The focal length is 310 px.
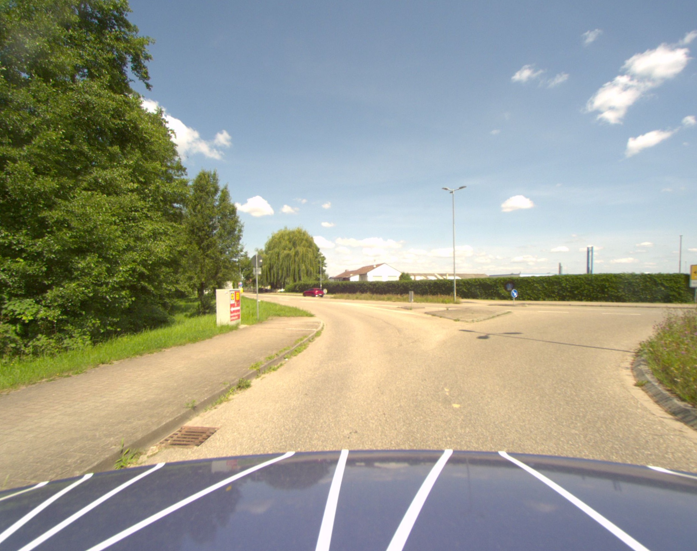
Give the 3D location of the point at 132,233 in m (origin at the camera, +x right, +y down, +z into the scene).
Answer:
(-9.07, -1.73, 12.87)

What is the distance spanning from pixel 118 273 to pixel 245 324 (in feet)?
16.6

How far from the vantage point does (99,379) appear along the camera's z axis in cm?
526

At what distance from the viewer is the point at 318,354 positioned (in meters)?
8.27

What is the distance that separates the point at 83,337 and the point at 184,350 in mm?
2816

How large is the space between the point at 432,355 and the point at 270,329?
703cm

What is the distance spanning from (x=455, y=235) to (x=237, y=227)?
1826 cm

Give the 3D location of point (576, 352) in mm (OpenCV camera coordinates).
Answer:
(5552, 1883, 7411)

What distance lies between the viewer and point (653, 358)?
5.50 m

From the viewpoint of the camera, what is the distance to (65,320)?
8482mm

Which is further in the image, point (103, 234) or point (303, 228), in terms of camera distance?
point (303, 228)

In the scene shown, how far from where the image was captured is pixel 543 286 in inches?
1186

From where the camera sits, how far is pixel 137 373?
570 cm

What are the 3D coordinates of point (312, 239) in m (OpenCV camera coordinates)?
(-9.34, -8.94, 78.64)

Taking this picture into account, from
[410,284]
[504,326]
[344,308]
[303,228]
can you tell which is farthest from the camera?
[303,228]

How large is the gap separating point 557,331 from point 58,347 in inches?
599

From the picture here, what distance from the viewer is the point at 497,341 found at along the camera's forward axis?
9236mm

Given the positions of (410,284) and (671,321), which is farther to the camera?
(410,284)

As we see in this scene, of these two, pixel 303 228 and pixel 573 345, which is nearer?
pixel 573 345

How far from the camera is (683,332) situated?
19.3ft

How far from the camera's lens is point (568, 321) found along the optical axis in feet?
44.8

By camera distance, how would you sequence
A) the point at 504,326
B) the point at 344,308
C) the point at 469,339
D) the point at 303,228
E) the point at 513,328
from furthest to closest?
the point at 303,228, the point at 344,308, the point at 504,326, the point at 513,328, the point at 469,339

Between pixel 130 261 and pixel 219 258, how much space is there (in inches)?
434
